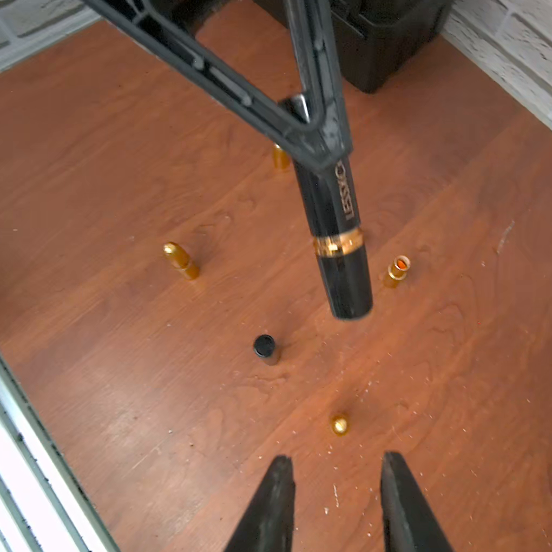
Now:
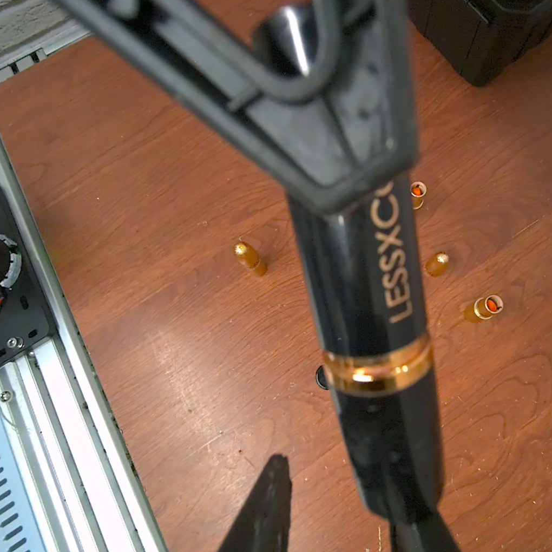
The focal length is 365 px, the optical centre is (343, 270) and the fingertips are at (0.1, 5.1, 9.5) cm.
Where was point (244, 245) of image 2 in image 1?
[175, 246]
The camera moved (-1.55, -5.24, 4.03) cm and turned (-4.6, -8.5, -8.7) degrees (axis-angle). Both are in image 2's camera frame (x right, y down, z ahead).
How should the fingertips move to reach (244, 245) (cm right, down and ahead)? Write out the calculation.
Same point in image 1: (175, 246)
Lens distortion: small
With the camera's turn undone = (175, 246) rotated by (4.6, 8.5, 8.7) degrees = (243, 198)
Disparity in y = 198 - 245 = -47 px
Pixels from centre = 198 - 270 = -72 px
Depth = (focal length * move down - pixels from centre * move ahead) / disparity = (365 * (-5.24) - (-72) * 4.03) / (-47) = (-1912.6 - (-290.16)) / (-47) = -1622.44 / (-47) = 34.5 cm
Right of the camera ~ -9.3 cm
Down from the camera ~ -2.2 cm
Offset = (right, down, depth) - fingertips = (-9.3, -2.2, 34.5) - (0.1, 5.1, 9.5) = (-9.4, -7.3, 25.0) cm
If I closed now, would that point be between the fingertips? no
